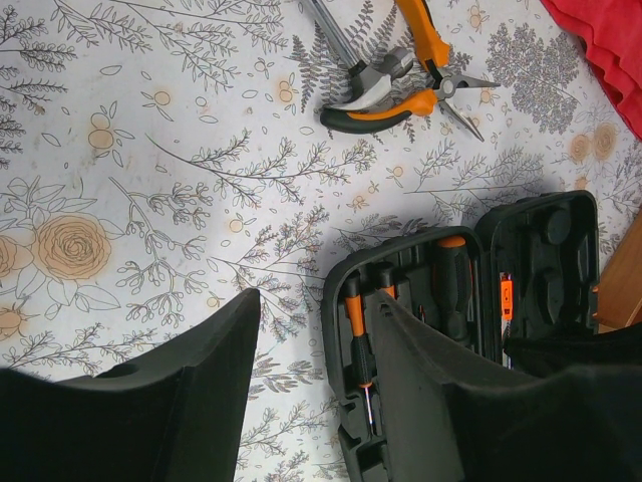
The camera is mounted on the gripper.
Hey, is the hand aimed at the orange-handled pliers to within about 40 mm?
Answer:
No.
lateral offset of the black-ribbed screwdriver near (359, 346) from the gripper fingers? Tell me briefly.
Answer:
Around 31 mm to the right.
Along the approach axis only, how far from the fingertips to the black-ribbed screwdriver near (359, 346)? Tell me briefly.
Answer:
Looks like 48 mm.
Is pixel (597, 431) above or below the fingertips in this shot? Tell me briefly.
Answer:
Pixel (597, 431) appears below the fingertips in the shot.
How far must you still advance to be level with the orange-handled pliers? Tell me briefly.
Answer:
207 mm in the pointing direction.
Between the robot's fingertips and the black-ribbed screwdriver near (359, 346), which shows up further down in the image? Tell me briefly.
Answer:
In the image, the black-ribbed screwdriver near (359, 346) appears further down.
